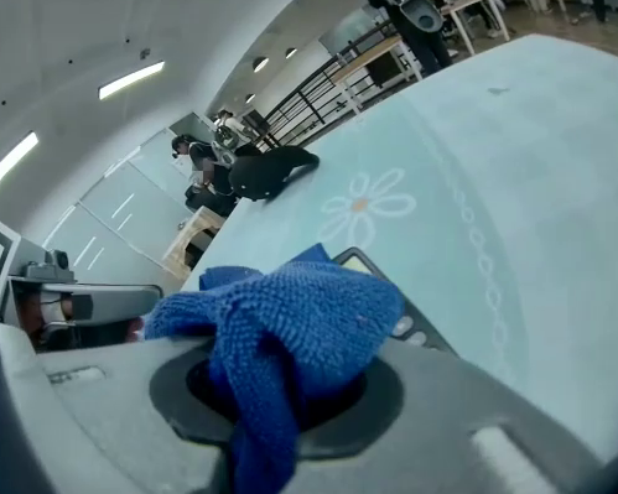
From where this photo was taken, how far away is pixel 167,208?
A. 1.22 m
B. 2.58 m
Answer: B.
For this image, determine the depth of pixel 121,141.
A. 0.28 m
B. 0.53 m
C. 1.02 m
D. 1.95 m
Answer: D.
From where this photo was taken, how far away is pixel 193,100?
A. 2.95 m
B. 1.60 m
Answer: A.
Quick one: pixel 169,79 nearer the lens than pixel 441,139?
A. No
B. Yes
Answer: A.
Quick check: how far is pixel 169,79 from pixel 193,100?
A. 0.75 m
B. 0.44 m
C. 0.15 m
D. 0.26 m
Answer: A.
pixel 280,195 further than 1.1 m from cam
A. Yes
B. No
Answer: B.
